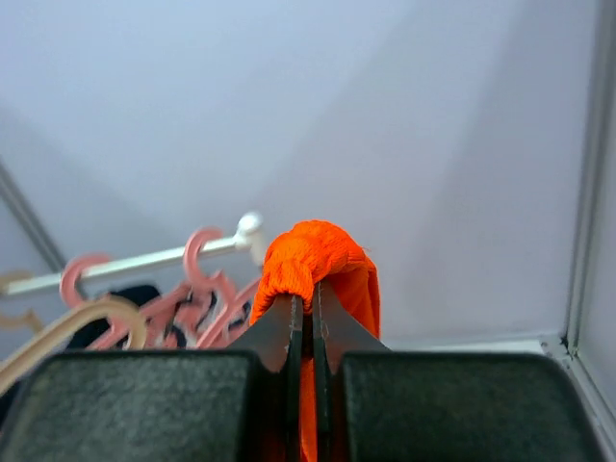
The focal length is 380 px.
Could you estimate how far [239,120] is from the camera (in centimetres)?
71.0

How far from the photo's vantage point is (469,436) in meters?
0.03

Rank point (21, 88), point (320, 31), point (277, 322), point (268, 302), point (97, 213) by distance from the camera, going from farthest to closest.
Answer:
point (97, 213), point (21, 88), point (320, 31), point (268, 302), point (277, 322)

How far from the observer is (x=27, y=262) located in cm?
89.1

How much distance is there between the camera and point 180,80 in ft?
2.25

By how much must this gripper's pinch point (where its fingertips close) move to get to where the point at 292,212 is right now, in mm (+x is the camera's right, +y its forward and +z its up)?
(-40, 646, 67)

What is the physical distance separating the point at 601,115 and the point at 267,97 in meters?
0.56

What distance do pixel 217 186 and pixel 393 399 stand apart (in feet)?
2.60

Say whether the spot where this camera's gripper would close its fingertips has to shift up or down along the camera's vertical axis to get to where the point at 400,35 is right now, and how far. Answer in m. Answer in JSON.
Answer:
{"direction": "up", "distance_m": 0.342}

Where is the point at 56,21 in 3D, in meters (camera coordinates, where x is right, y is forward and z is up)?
(-0.453, 0.661, 0.378)

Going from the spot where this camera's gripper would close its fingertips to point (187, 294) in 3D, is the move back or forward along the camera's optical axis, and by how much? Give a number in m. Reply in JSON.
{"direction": "forward", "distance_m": 0.475}

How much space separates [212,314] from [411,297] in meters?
0.46

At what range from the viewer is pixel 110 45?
669 mm

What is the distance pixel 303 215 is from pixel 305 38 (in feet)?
1.09

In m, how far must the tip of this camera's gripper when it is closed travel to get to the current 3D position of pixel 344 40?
0.58

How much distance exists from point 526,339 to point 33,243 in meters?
1.20

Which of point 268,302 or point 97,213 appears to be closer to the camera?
point 268,302

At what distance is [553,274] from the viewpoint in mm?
788

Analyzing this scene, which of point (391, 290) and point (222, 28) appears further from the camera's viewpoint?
point (391, 290)

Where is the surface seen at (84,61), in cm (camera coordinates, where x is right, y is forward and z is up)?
(-42.1, 68.9, 32.2)

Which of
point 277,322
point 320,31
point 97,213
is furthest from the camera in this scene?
point 97,213

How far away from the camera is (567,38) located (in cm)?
57.4

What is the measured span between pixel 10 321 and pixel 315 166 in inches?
21.23

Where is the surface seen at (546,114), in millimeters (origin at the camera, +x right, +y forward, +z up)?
(398, 633, 205)

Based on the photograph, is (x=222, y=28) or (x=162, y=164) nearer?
(x=222, y=28)

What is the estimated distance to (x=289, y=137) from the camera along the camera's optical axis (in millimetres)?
714

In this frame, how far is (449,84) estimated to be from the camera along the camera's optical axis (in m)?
0.63
